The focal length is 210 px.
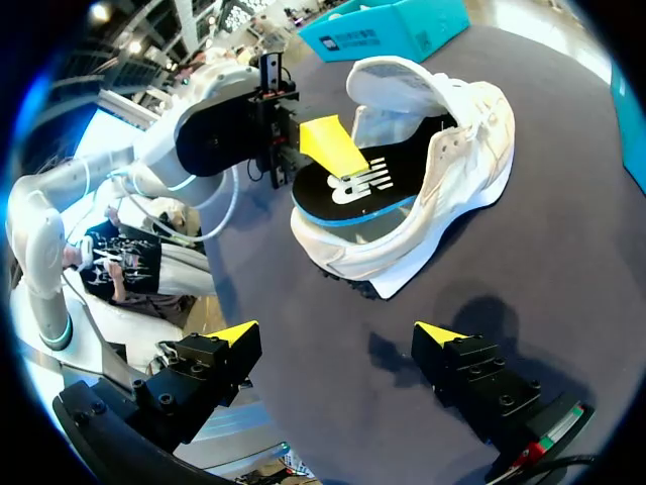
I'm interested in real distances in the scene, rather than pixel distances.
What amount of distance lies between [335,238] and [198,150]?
13.3 centimetres

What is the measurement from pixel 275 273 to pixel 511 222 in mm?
319

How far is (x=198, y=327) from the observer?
2008 millimetres

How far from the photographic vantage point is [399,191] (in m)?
0.133

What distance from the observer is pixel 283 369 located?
0.262m

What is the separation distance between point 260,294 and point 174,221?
4063 millimetres

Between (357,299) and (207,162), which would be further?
(357,299)

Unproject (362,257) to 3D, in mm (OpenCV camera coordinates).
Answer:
(18, 6, 146)

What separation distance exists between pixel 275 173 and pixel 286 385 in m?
0.275

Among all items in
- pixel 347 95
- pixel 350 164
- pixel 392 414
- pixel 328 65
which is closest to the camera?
pixel 350 164

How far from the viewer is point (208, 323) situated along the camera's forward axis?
6.138 feet

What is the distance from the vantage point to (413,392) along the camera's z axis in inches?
6.66

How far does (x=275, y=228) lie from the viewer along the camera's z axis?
344 mm

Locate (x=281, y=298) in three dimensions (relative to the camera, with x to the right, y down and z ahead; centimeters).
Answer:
(-8.2, 7.3, 29.5)

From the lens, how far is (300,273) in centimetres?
28.8

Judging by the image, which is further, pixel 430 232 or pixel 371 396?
pixel 371 396

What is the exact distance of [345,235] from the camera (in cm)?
14.6
